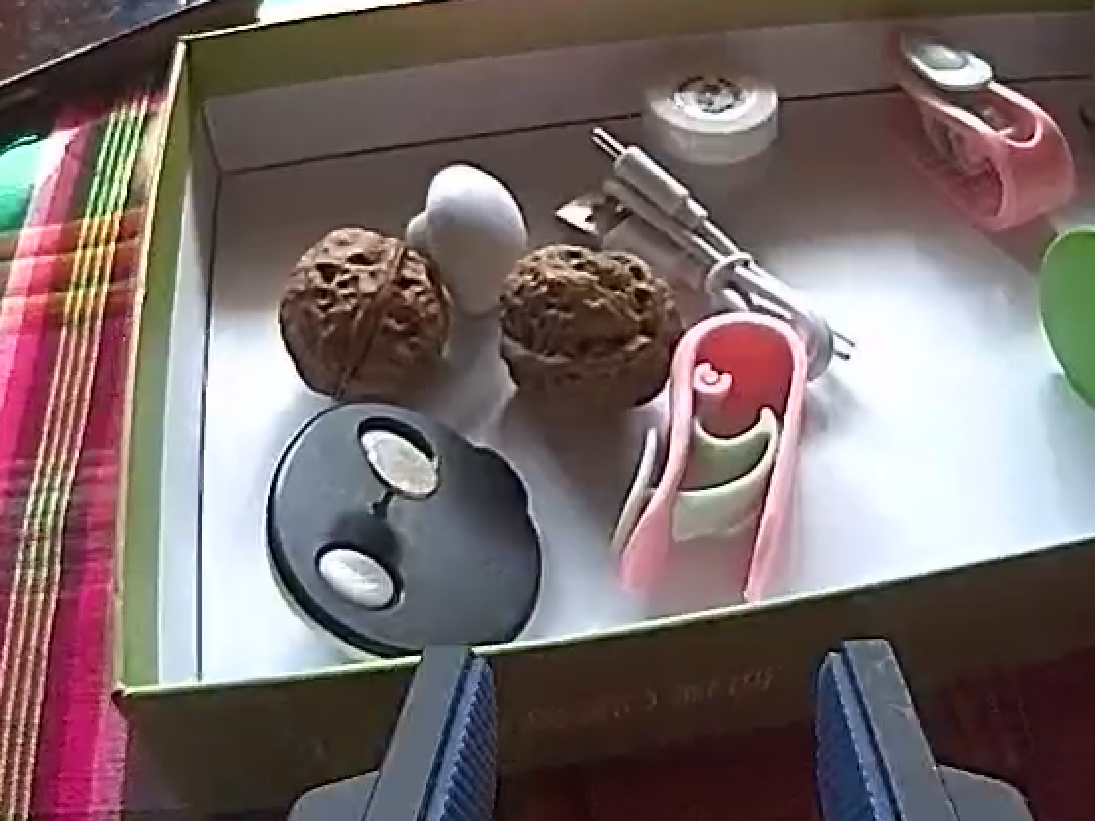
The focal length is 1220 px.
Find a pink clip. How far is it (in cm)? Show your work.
Location: (732, 405)
Edge pixels: (647, 442), (794, 477)
Apparent size = √((794 − 647)² + (477 − 442)²) = 151 px
Physical size ≈ 2.2 cm
Distance from the camera = focal length × physical size ÷ apparent size = 1220 × 2.2 ÷ 151 = 17.8 cm
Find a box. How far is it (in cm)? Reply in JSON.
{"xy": [909, 522], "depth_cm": 19.1}
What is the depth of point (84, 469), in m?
0.20
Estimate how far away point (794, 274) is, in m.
0.23
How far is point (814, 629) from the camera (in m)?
0.15
